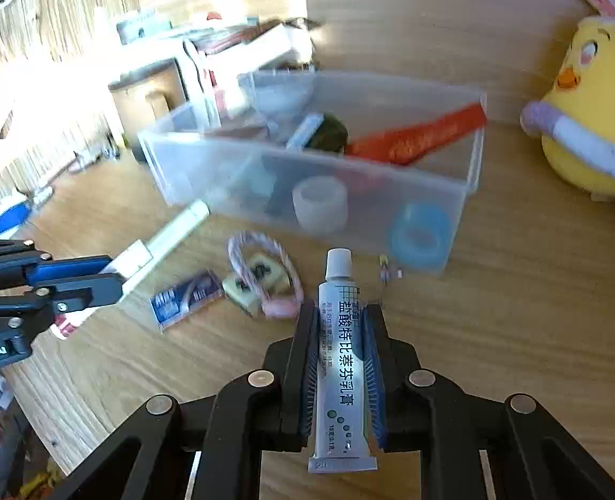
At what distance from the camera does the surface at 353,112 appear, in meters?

0.307 m.

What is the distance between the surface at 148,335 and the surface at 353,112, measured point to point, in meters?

0.269 m.

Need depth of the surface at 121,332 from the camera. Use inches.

7.8 in.

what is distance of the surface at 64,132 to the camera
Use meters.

0.408 m.

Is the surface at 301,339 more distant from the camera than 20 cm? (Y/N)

N.

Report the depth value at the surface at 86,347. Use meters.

0.190 m.

